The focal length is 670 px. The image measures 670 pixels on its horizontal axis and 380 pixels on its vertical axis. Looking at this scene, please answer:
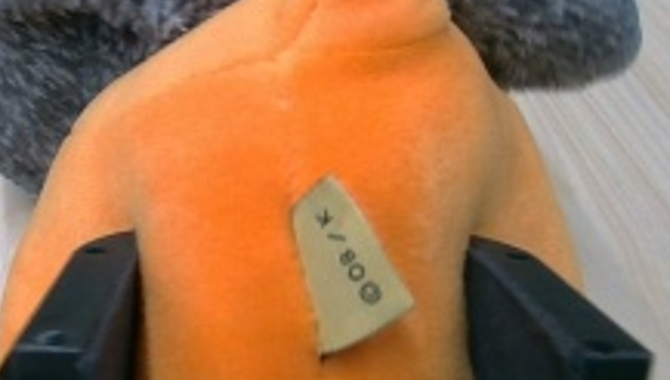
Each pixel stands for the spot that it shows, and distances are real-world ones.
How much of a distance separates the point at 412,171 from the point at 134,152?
0.124 ft

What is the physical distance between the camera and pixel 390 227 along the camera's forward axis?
0.287 feet

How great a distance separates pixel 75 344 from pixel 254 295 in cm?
2.4

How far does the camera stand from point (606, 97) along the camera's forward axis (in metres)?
0.284

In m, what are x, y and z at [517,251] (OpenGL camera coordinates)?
(0.024, -0.009, -0.095)

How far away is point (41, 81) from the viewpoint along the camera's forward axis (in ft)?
0.480

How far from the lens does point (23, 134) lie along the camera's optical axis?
0.510 feet

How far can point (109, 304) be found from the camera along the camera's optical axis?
73mm

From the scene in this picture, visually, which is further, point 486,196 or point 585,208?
point 585,208

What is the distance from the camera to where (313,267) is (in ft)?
0.274

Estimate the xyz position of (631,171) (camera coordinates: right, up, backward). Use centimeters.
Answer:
(10.4, 0.6, -26.0)

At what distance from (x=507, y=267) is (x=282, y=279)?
0.029 m

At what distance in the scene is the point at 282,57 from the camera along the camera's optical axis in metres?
0.090

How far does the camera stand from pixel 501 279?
0.278 feet

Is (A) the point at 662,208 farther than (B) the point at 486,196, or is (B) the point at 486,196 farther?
(A) the point at 662,208

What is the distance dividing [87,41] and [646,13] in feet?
0.879

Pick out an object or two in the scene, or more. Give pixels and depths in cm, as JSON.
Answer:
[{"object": "small tan label", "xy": [350, 267], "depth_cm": 8.3}]

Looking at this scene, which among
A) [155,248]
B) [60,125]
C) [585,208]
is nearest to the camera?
[155,248]
